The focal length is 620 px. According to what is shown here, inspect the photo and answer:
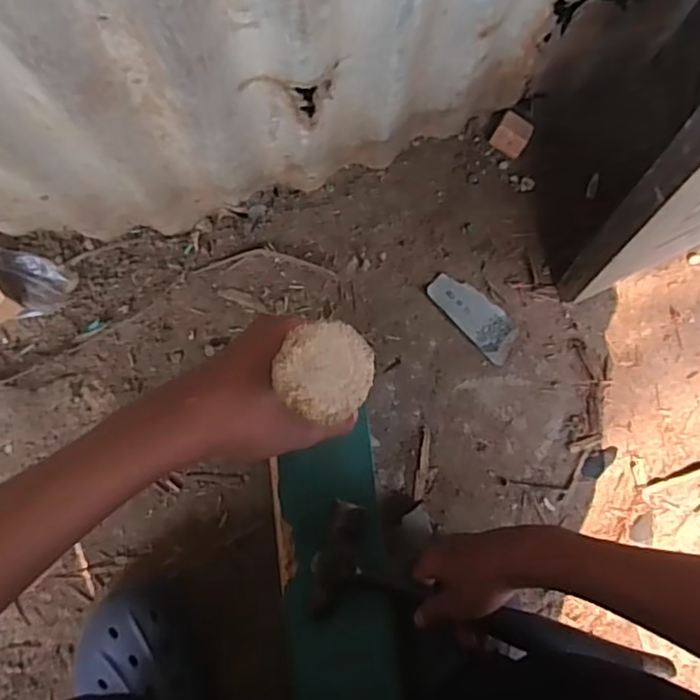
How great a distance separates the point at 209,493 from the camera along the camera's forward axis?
0.60 meters

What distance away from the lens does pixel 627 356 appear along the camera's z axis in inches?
25.95

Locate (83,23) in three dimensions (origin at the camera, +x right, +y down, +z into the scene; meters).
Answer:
(-0.151, -0.185, 0.352)

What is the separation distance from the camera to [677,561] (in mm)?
399

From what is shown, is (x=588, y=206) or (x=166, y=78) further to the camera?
(x=588, y=206)

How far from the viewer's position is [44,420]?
23.64 inches

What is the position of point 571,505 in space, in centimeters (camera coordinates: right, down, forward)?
(22.6, 15.8, 63.2)

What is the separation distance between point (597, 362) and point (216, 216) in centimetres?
43.2

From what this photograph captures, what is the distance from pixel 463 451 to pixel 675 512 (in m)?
0.23

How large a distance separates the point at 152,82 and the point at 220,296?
0.846 ft

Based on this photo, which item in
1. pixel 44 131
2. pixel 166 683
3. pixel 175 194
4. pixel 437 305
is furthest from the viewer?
pixel 437 305

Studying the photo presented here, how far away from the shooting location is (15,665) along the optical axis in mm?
564

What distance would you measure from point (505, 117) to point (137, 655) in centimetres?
62.9

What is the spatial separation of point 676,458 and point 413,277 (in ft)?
1.09

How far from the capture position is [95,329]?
0.63m

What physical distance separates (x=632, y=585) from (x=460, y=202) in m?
0.41

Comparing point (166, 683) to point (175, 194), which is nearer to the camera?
point (166, 683)

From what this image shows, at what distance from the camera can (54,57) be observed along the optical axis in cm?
35.8

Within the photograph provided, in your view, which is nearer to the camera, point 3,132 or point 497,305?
point 3,132

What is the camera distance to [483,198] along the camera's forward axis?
26.28 inches

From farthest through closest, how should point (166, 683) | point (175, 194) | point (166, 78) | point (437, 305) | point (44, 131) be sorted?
point (437, 305)
point (175, 194)
point (166, 683)
point (44, 131)
point (166, 78)

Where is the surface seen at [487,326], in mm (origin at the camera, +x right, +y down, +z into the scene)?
(143, -25, 648)

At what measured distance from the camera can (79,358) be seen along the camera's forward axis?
62.0cm
